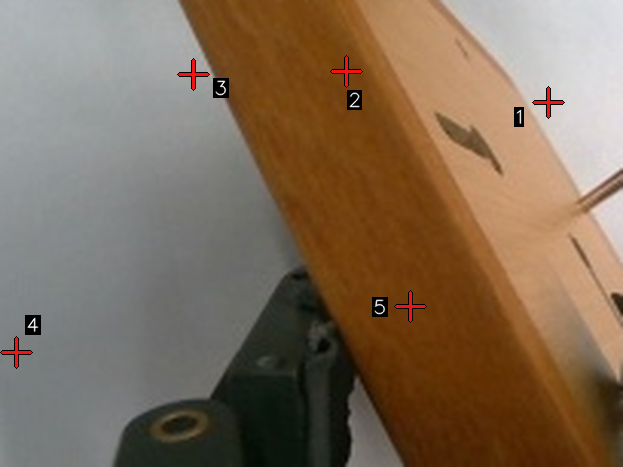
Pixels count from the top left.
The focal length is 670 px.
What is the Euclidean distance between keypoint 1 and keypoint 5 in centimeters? 22.5 centimeters
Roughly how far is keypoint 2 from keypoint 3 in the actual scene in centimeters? 13.3 centimeters
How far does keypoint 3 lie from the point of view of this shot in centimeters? 20.2 centimeters
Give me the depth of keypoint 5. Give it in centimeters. 7.4 centimeters
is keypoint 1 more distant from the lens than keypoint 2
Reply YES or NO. YES
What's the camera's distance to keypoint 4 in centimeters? 14.9 centimeters
